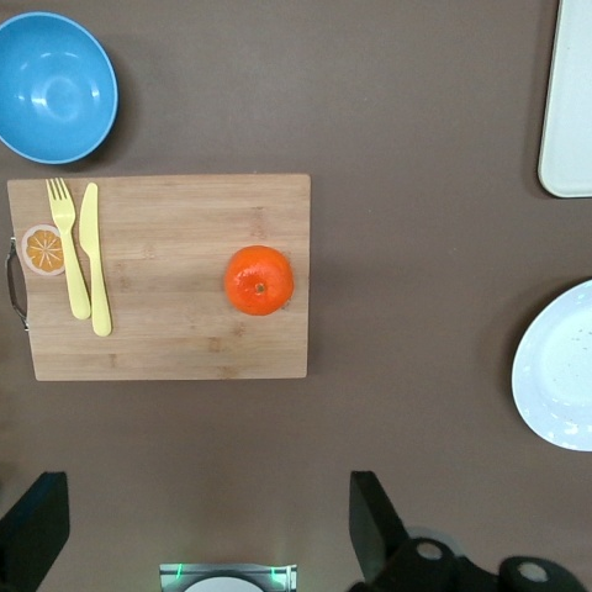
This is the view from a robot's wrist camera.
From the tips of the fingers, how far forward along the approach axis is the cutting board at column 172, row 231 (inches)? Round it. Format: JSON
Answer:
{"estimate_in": 15}
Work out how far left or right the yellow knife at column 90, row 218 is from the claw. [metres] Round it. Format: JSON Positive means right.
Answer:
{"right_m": -0.15}
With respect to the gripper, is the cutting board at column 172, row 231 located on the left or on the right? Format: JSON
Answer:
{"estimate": "left"}
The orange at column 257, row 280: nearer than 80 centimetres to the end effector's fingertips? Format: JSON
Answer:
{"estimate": true}
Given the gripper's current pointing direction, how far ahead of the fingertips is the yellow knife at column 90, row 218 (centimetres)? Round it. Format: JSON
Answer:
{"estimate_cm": 37}
